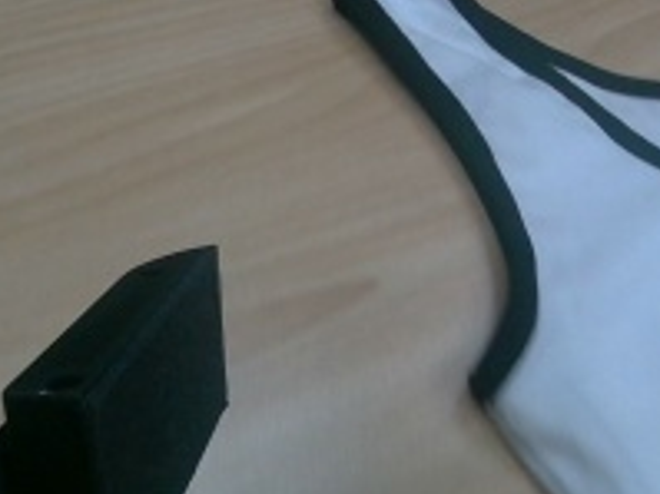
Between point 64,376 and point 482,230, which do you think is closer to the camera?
point 64,376

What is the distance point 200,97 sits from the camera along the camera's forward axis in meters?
0.245

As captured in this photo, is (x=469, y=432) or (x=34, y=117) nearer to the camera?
(x=469, y=432)

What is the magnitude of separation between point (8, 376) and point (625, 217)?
18.0 centimetres

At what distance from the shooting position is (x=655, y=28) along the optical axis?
0.279m

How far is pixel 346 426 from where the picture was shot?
17.8 cm

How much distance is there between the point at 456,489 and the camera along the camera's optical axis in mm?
169

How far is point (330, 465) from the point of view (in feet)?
0.564

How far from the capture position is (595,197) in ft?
0.735

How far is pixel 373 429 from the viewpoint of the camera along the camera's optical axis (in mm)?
178

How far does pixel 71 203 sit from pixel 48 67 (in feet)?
0.203

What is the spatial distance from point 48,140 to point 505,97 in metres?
0.152

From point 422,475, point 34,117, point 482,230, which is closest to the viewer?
point 422,475

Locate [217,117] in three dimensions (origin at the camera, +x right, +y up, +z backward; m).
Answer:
(-0.036, 0.043, -0.240)

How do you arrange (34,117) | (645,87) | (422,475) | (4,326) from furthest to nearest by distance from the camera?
(645,87)
(34,117)
(4,326)
(422,475)

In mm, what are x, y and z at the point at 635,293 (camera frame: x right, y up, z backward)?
(90, -14, -202)

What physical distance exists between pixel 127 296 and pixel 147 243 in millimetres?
124

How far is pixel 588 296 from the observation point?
0.662ft

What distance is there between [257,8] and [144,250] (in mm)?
116

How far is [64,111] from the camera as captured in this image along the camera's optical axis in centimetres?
23.9

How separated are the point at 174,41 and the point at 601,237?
163mm

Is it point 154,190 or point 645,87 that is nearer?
point 154,190

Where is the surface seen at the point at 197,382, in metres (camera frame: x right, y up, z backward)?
(-0.017, -0.017, -0.094)
